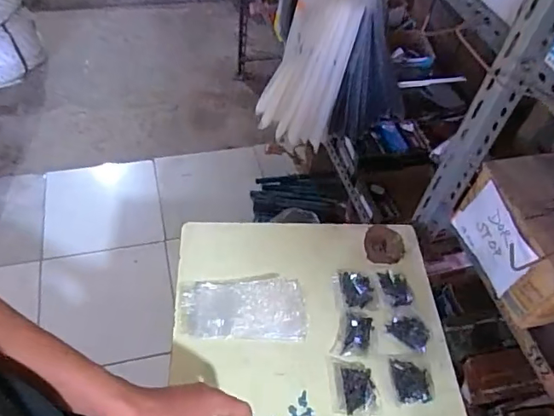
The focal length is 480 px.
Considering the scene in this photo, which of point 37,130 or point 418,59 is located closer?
point 418,59

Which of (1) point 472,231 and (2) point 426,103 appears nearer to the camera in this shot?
(1) point 472,231

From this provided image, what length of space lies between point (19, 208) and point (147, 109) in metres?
0.684

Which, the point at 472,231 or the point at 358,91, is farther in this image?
the point at 358,91

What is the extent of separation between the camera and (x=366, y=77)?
3.536 feet

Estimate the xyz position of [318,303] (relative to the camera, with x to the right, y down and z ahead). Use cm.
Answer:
(6.2, 14.4, 72.4)

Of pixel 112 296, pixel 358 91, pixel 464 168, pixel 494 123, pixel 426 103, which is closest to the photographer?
pixel 494 123

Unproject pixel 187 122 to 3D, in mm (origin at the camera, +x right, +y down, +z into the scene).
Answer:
(-389, -370, 2084)

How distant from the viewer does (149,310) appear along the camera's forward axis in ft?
5.289

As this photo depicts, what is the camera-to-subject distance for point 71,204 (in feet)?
5.745

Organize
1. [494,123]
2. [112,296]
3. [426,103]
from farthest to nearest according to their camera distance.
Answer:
1. [112,296]
2. [426,103]
3. [494,123]

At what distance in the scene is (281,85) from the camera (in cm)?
107.7

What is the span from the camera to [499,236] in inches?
27.09

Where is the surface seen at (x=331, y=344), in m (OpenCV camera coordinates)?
(0.077, 0.195, 0.681)

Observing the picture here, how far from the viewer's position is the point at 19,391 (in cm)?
34.8

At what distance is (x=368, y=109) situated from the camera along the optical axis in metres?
1.140

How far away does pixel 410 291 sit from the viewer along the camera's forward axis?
74.8 centimetres

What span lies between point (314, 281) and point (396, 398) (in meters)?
0.204

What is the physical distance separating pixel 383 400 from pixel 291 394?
12.5 centimetres

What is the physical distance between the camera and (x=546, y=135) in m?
1.144

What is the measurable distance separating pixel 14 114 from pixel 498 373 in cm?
202.4

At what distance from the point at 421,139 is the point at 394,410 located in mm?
757

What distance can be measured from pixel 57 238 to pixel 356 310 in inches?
50.35
